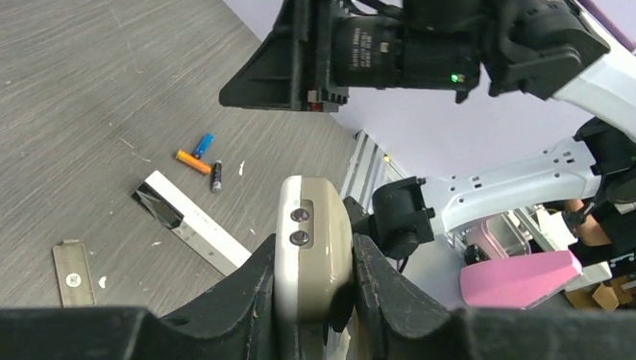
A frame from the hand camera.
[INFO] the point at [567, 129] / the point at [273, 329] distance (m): 0.798
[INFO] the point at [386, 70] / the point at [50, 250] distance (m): 0.307
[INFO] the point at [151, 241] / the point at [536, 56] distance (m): 0.366
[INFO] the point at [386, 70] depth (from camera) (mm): 324
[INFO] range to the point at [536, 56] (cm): 29.1
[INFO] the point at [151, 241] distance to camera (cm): 40.3
